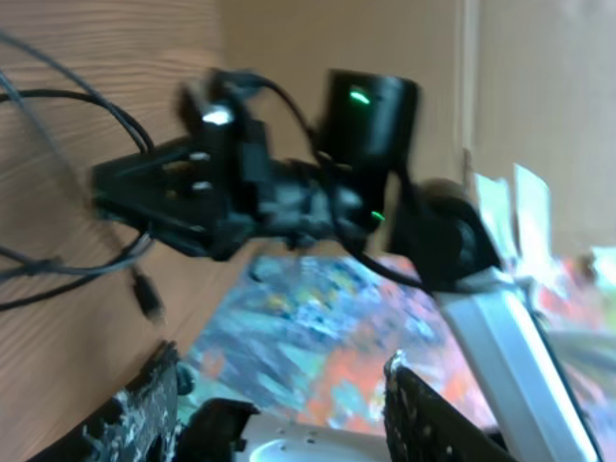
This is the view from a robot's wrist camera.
The distance from the camera to point (575, 379) is 98.8 cm.
Point (275, 399) sits 119.1 cm from the camera.
Of point (6, 55) and point (402, 17), the shallower in depth is point (6, 55).
Straight-line distance, point (402, 17) to point (206, 161): 61.9 cm.
